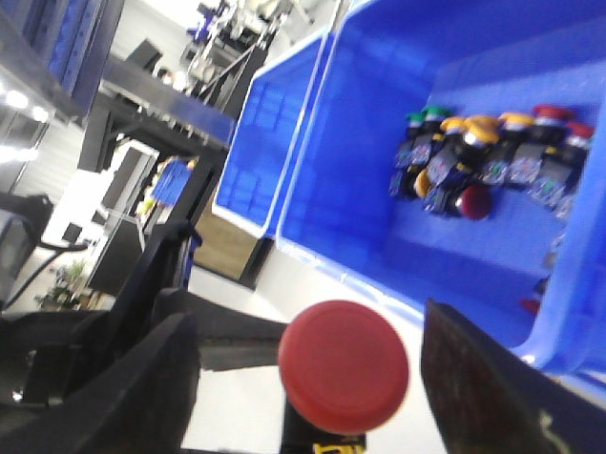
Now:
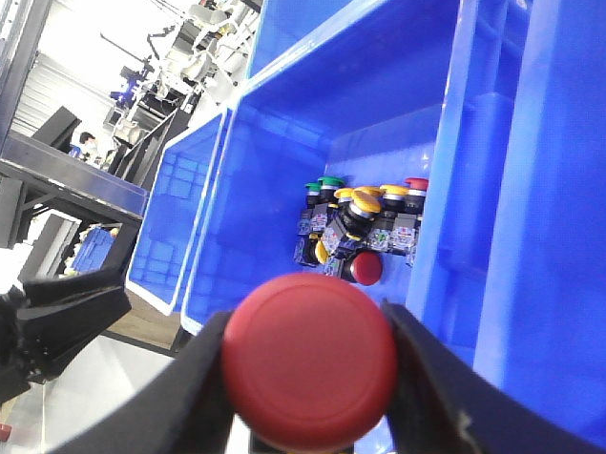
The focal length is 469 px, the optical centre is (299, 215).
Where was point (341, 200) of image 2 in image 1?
[447, 132]
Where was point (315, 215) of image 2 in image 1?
[415, 147]
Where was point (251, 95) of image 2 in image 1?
[358, 15]
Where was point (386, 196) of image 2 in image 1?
[505, 126]
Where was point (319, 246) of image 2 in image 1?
[420, 178]
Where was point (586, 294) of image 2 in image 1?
out of view
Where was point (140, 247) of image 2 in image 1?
[227, 175]
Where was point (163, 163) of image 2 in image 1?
[251, 93]
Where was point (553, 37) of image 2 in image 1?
out of view
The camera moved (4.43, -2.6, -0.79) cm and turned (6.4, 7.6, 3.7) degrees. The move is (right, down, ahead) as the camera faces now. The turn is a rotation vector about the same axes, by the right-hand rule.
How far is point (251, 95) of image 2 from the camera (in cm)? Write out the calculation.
In image 1: (358, 15)
Lens distortion: small
Corrected for the turn = (358, 15) rotated by (-6.4, -7.6, -3.7) degrees = (284, 74)
Shift in x = 284 - 251 = 33 px
Pixels from centre = 284 - 299 = -15 px
Depth = (focal length × move right - pixels from centre × move ahead) / shift = (469 × 4.43 - (-15) × (-0.79)) / 33 = (2077.67 - 11.85) / 33 = 2065.82 / 33 = 62.6 cm
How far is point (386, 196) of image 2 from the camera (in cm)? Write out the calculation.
In image 1: (505, 126)
Lens distortion: small
Corrected for the turn = (505, 126) rotated by (-6.4, -7.6, -3.7) degrees = (428, 172)
Shift in x = 428 - 386 = 42 px
Pixels from centre = 428 - 299 = 129 px
Depth = (focal length × move right - pixels from centre × move ahead) / shift = (469 × 4.43 - 129 × (-0.79)) / 42 = (2077.67 - (-101.91)) / 42 = 2179.58 / 42 = 51.9 cm
